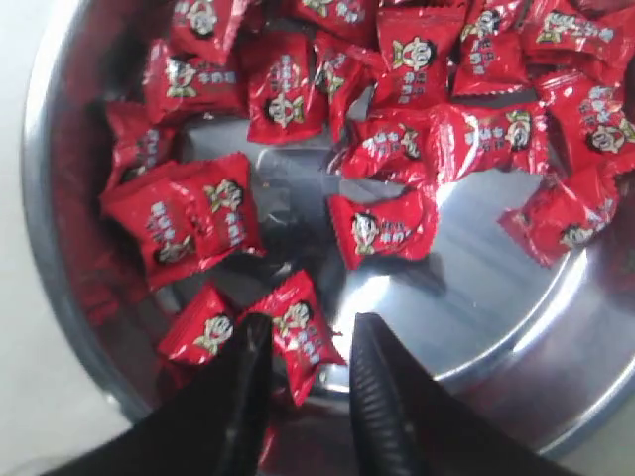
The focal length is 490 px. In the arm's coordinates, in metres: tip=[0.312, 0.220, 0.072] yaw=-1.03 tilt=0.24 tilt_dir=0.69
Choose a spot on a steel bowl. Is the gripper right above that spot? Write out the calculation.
Steel bowl: at (477, 308)
Going straight down, the gripper lands at: (318, 270)
Offset right in the image ≈ 0.067 m
Offset up in the image ≈ -0.015 m
Image right, in the arm's axes = (cos(yaw), sin(yaw)) = (cos(-1.03), sin(-1.03)) = (0.515, -0.857)
Image up, in the arm's axes = (-sin(yaw), cos(yaw)) = (0.857, 0.515)
Move = offset right × image right + offset up × image up = 0.067 × (0.515, -0.857) + (-0.015) × (0.857, 0.515) = (0.022, -0.065) m
New position = tip + move = (0.312, 0.220) + (0.022, -0.065) = (0.334, 0.155) m
Length of the move = √(0.022² + (-0.065)²) = 0.069 m
Lined up (within 0.02 m)? 0.069 ≥ 0.02, so no
